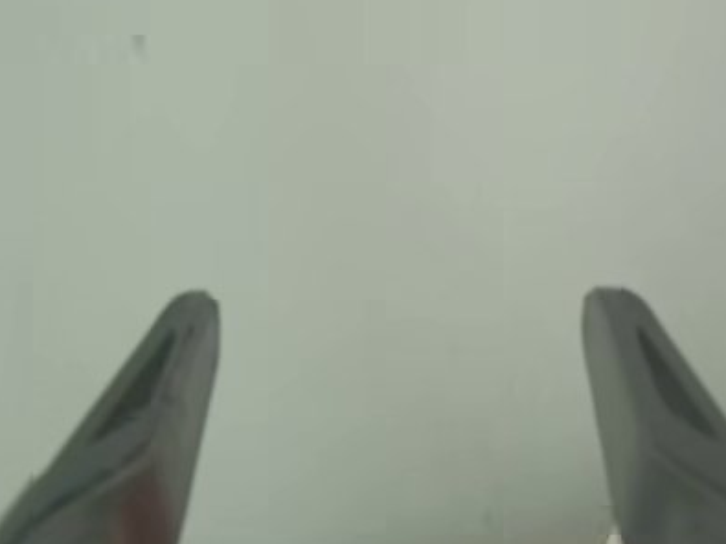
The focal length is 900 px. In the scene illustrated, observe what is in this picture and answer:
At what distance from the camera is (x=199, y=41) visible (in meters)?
0.450

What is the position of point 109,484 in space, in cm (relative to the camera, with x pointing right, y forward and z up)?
(-2.3, 8.1, -1.9)

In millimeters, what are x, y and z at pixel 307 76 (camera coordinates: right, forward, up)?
(-28, 470, 103)

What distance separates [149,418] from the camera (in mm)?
88

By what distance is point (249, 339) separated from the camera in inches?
19.75

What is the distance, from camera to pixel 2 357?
0.463m

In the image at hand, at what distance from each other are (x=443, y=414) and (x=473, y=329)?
0.058 meters

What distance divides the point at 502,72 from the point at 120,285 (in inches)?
9.51

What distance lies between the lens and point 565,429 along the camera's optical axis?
0.590m

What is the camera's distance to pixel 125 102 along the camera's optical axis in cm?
44.7

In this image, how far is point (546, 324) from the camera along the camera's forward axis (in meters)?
0.562

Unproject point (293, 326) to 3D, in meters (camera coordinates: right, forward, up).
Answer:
(-0.039, 0.509, -0.031)

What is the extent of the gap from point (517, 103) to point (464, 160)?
4.5 centimetres

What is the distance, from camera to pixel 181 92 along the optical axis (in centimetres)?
45.4

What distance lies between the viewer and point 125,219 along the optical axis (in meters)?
0.463

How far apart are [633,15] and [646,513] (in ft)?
1.597

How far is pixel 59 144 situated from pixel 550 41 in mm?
273

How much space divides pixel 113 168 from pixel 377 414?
214 millimetres
